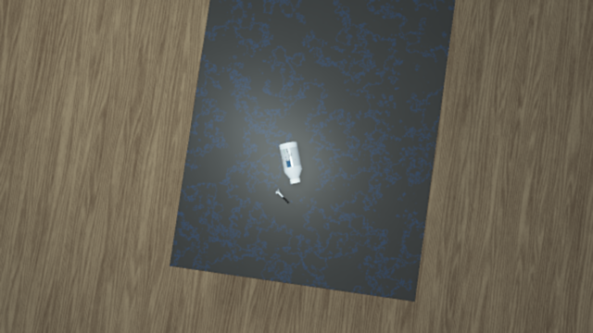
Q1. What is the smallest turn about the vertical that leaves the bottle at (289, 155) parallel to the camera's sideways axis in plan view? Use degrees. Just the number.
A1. 79

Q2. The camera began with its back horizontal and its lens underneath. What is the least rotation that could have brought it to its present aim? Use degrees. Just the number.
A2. 1

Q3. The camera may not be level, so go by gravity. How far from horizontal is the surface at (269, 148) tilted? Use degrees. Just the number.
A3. 0

